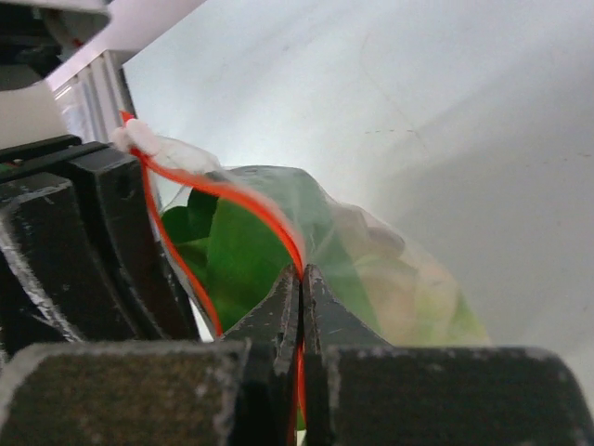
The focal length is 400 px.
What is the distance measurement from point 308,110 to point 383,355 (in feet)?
1.50

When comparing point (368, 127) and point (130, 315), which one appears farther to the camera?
point (368, 127)

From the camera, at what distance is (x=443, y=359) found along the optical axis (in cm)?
3.4

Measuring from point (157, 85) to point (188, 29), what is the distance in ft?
0.32

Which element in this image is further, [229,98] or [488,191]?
[229,98]

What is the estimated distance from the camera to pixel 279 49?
0.51 metres

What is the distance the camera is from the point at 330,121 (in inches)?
17.81

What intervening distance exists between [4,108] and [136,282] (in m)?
0.06

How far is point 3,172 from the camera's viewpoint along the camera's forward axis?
0.11 metres

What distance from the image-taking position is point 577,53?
14.37 inches

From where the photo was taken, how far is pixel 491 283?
1.125ft

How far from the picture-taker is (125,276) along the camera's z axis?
0.13 meters

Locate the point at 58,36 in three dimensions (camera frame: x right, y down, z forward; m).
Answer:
(-0.066, -0.051, 0.111)

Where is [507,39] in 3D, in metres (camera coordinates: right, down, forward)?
(0.212, -0.184, 0.395)

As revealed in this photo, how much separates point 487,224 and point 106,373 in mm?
374

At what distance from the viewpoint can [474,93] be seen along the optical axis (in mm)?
394

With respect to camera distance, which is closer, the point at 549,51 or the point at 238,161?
the point at 549,51
